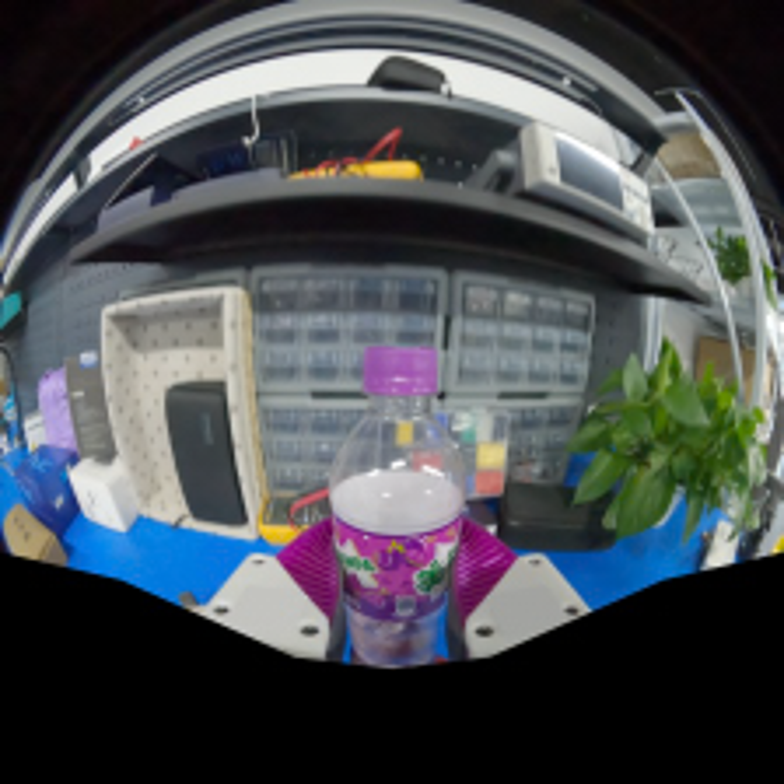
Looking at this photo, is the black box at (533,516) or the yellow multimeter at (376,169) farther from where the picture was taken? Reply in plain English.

The black box, I'd say.

